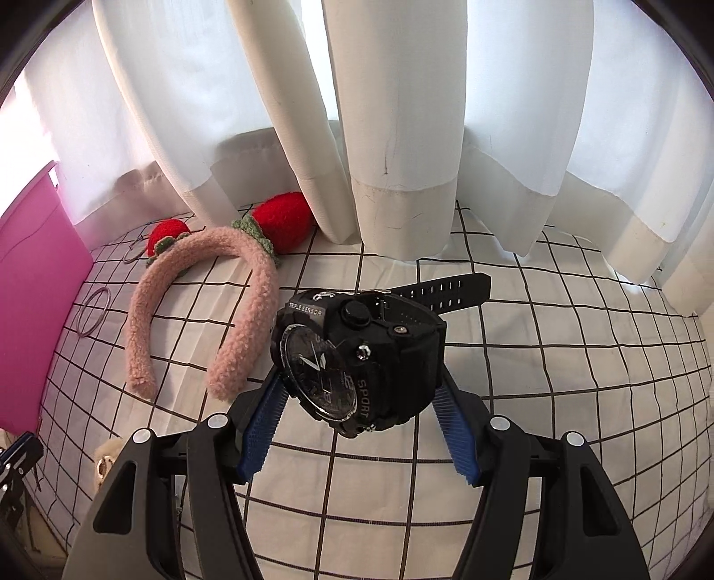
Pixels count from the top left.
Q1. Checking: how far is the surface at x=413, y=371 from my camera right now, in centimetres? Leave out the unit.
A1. 8.5

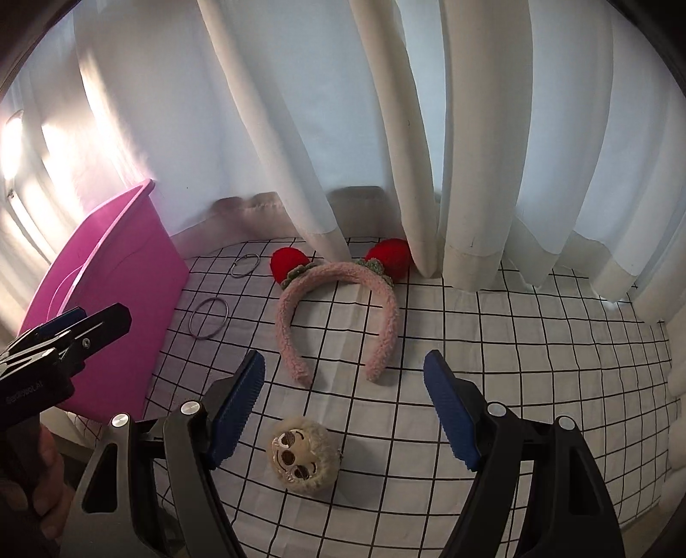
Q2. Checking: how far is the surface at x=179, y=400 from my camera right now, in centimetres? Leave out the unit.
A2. 27.8

